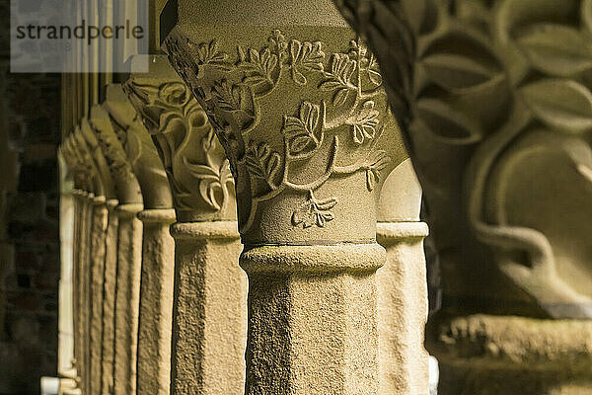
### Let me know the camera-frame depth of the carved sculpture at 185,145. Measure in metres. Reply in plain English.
In camera coordinates, the carved sculpture at 185,145 has a depth of 2.969 m.

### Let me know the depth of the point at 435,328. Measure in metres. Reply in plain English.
In camera coordinates, the point at 435,328 has a depth of 1.641 m.

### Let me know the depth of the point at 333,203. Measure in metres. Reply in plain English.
In camera coordinates, the point at 333,203 has a depth of 2.387 m.

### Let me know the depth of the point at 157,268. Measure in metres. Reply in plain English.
In camera coordinates, the point at 157,268 has a depth of 3.370 m.

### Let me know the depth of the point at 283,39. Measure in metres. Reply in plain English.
In camera coordinates, the point at 283,39 has a depth of 2.330 m.

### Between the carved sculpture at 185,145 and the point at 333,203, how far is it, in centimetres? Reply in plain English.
Taking depth into account, the point at 333,203 and the carved sculpture at 185,145 are 64.1 cm apart.

